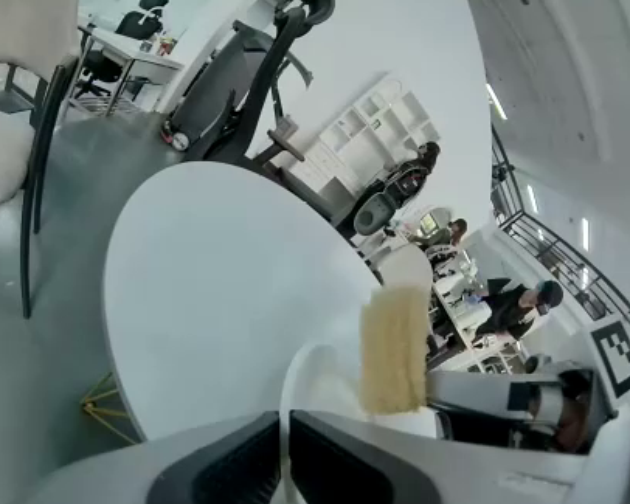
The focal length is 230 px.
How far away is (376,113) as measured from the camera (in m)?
2.705

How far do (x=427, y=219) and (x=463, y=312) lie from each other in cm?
263.5

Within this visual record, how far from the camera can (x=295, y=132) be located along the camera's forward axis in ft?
9.092

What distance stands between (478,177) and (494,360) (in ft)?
10.644

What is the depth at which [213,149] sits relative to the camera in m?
0.795

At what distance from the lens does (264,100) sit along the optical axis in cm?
66.3

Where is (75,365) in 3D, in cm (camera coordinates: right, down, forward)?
(-65.5, 28.1, 39.7)

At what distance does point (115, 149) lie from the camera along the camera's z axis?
110.2 cm

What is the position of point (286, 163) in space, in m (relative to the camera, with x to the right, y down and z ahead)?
(-0.326, -1.072, 2.818)

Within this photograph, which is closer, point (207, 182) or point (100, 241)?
point (207, 182)

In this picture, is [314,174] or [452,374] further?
[314,174]

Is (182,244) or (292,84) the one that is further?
(292,84)

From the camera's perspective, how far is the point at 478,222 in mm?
3669

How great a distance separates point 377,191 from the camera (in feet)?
7.983

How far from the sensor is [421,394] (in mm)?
143

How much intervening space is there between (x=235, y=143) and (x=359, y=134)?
8.017 feet

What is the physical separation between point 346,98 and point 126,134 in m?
2.333
